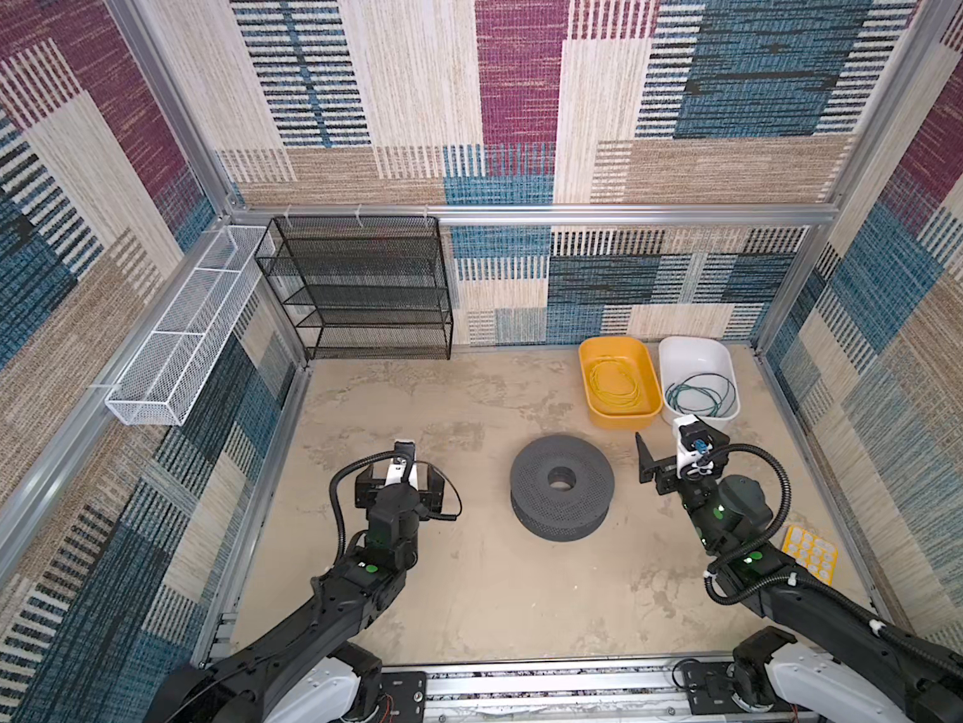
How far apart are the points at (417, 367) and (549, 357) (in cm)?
33.2
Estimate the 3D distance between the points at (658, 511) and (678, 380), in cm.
35.1
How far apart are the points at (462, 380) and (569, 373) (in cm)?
26.3
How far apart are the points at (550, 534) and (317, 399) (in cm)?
62.9
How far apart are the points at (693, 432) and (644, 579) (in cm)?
35.0
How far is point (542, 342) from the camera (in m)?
1.269
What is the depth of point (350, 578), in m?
0.602
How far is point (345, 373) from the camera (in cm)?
119.8
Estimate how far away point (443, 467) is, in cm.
101.6
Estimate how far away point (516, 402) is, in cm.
113.4
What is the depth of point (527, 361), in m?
1.214
